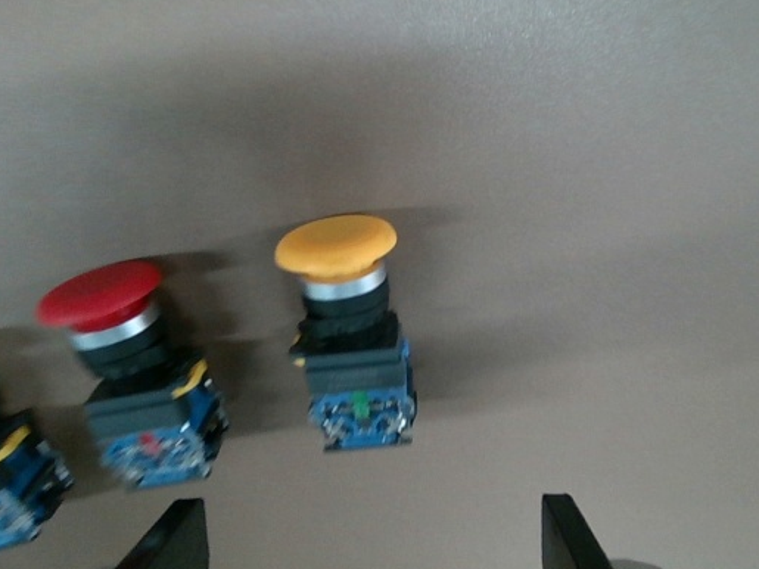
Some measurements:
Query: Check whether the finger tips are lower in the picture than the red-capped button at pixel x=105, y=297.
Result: yes
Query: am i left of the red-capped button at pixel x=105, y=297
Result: no
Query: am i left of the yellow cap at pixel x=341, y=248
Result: no
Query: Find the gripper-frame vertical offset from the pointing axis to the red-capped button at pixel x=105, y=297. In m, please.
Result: up by 0.057 m
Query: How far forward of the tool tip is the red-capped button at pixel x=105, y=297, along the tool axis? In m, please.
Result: 0.030 m
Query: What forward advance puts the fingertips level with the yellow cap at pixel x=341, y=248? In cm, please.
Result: 2.7 cm
